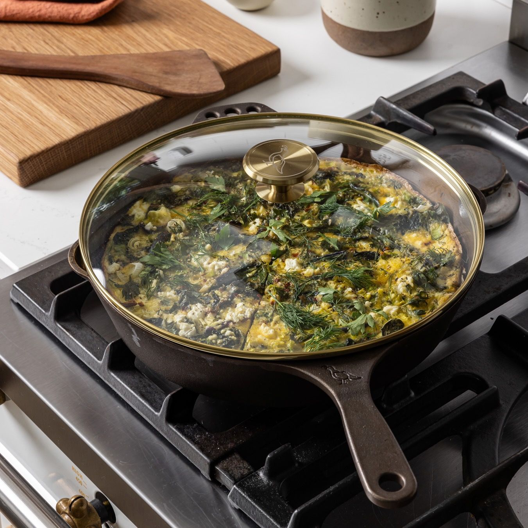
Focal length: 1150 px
[request] Which one is closer up, the cast iron skillet or the brown ceramic base?
[reply] the cast iron skillet
[request] So which is further, the skillet handle seen at (x=362, y=426) or the glass lid?
[reply] the glass lid
[request] How far does the brass lid rim lie from the point of view of this shot (cm)?
[reply] 75.8 centimetres
[request] What is the length of the glass lid at its widest or tallest, whichever is longer (cm)?
[reply] 30.1 centimetres
[request] What's your best estimate of how long the brass lid rim is (cm)?
[reply] 28.3 centimetres
